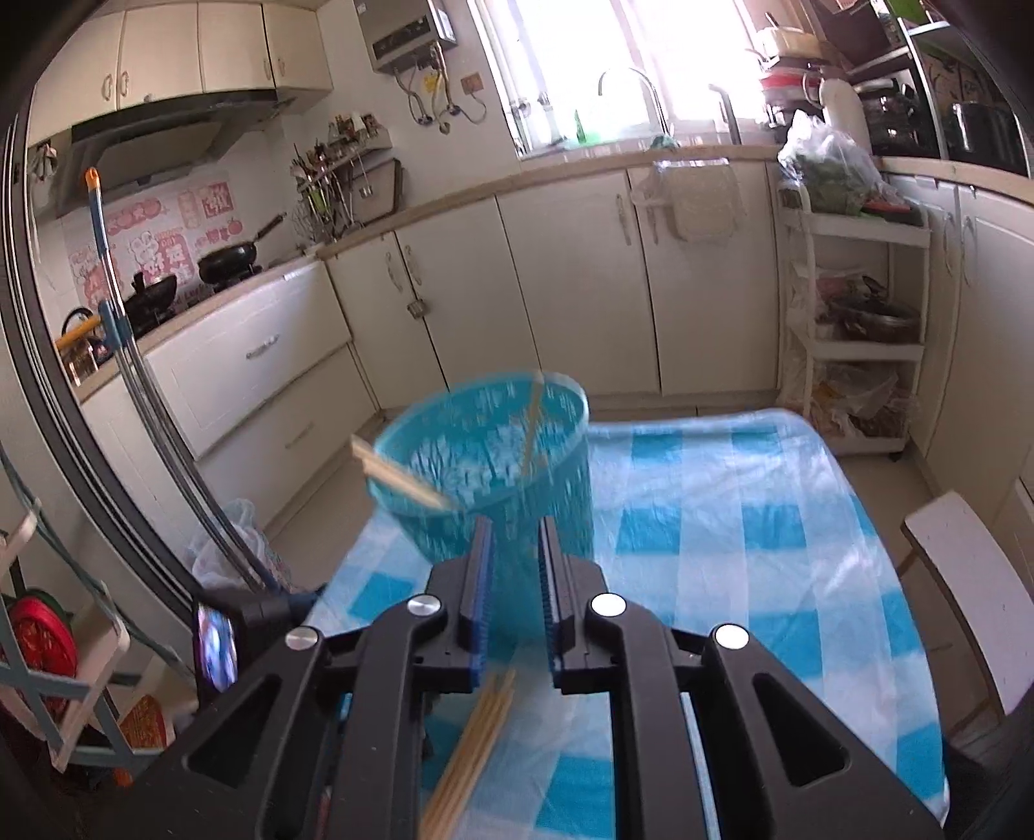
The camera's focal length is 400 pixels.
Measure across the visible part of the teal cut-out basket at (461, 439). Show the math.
Actual size ≈ 11.2 cm
Opposite edges: (431, 561), (587, 424)
Size in pixels = √((587 - 431)² + (561 - 424)²) = 208 px
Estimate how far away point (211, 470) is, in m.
0.898
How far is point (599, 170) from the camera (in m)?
0.845
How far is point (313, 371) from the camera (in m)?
1.275
